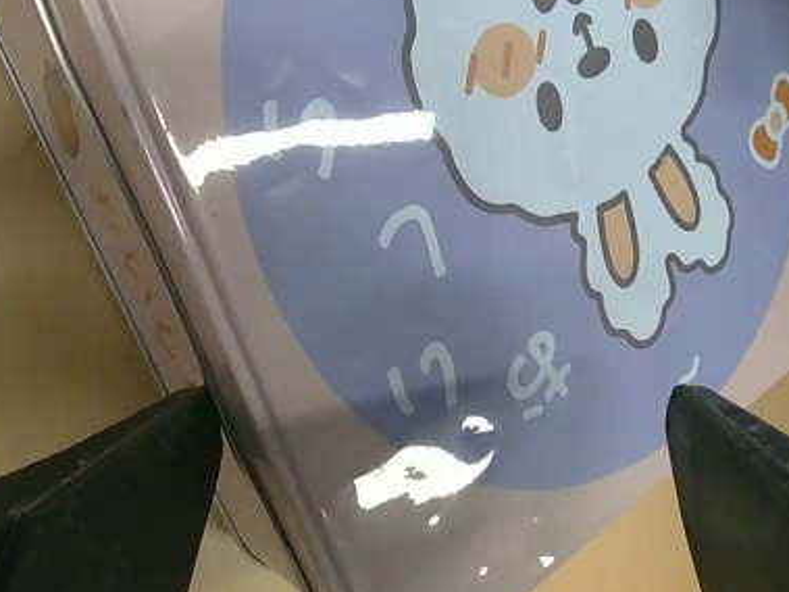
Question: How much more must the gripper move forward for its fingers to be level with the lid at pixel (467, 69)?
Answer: About 43 millimeters

